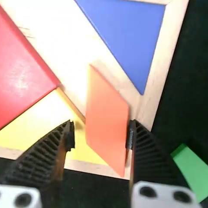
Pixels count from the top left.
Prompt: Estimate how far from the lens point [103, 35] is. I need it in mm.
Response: 110 millimeters

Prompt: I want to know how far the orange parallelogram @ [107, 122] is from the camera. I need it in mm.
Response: 129 millimeters

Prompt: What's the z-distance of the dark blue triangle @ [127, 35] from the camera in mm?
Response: 110 millimeters

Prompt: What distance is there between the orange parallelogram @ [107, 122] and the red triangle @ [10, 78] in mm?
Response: 67 millimeters

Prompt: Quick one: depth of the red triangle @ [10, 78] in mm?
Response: 118 millimeters

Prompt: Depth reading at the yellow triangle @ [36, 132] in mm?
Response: 134 millimeters

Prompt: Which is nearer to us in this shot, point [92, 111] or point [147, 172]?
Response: point [147, 172]

